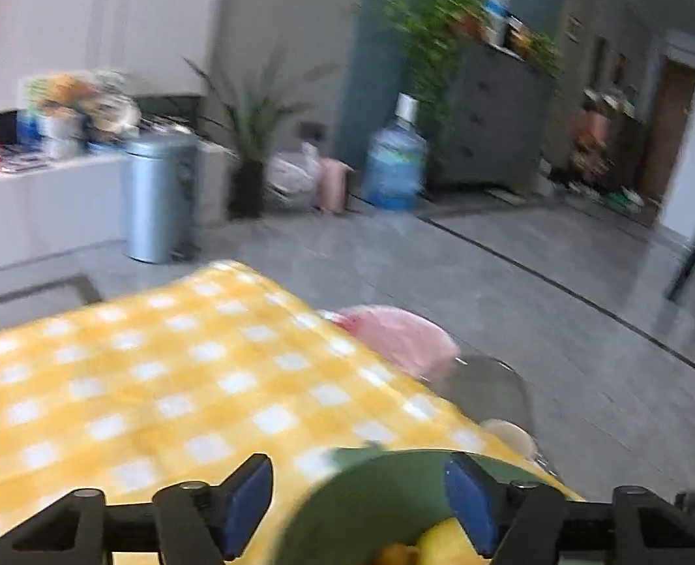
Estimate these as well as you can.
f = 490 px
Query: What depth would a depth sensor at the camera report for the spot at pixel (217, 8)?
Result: about 5.6 feet
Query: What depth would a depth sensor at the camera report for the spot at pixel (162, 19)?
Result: about 5.1 feet
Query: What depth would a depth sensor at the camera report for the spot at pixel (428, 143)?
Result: about 8.4 feet
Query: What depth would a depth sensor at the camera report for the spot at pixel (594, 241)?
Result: about 9.1 feet
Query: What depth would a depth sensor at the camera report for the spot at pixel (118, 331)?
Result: about 1.5 feet
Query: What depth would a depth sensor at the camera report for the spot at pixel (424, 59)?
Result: about 7.8 feet
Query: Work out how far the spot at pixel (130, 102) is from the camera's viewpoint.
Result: about 5.2 feet
